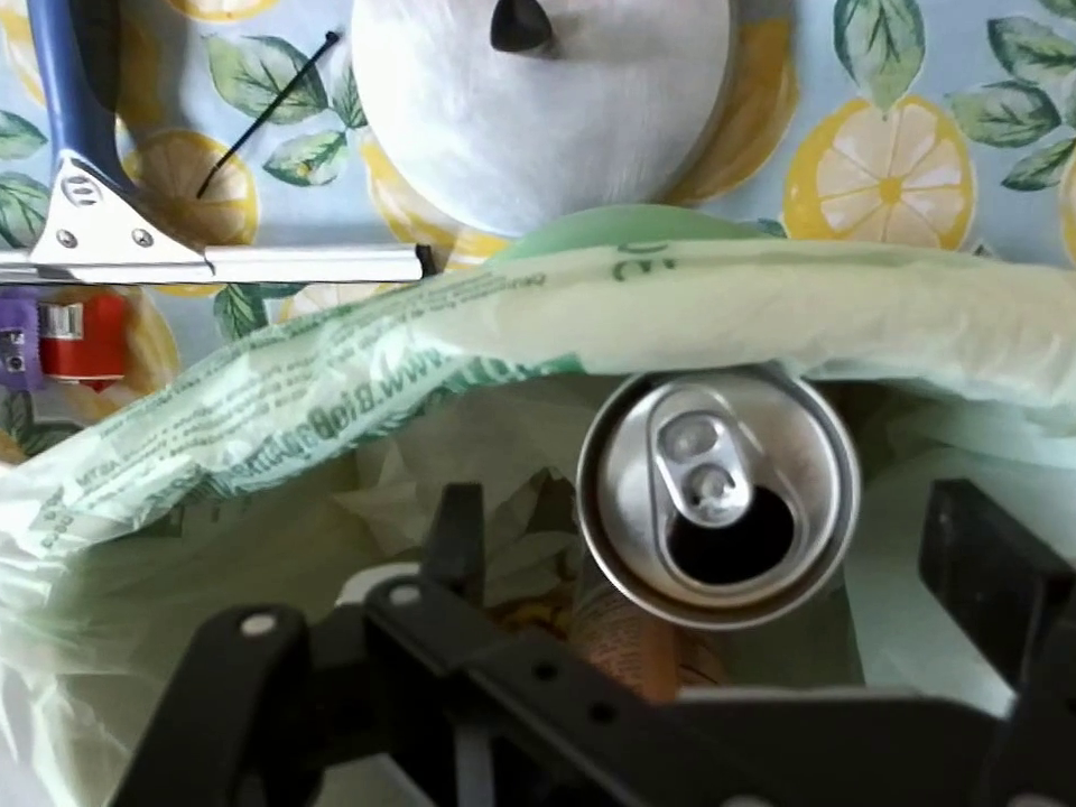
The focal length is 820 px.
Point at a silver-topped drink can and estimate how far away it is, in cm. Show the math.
Position in the image: (784, 447)
Edge pixels: (576, 511), (858, 489)
Span in pixels = √((858 − 576)² + (511 − 489)²) = 283 px
True span ≈ 5.3 cm
Distance from the camera = focal length × true span / span in pixels = 820 × 5.3 / 283 = 15.4 cm
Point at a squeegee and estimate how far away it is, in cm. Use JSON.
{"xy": [123, 265], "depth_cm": 37.4}
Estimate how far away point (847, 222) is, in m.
0.34
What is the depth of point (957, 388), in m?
0.15
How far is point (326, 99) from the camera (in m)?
0.35
